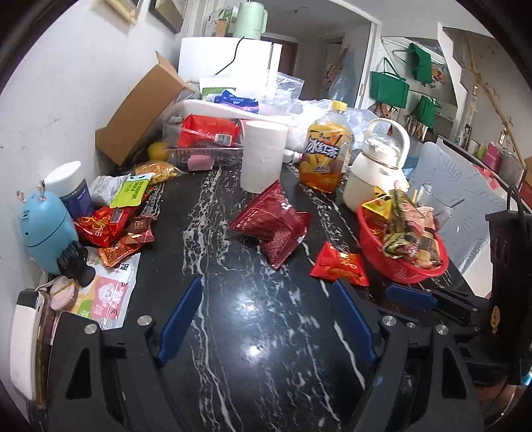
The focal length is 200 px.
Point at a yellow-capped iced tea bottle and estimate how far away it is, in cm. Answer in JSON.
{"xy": [329, 137], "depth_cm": 36.1}
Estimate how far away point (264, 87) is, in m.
0.58
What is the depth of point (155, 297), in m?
0.19
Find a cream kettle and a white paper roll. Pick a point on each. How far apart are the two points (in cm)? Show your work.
Cream kettle: pixel (377, 165), depth ≈ 30.8 cm
White paper roll: pixel (265, 138), depth ≈ 32.2 cm
Offset in the image plane ≈ 20.1 cm
Depth offset = 32.2 − 30.8 = 1.4 cm
Straight-line distance = √(offset in the image plane² + depth offset²) = √(20.1² + 1.4²) = 20.1 cm
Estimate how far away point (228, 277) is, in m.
0.23
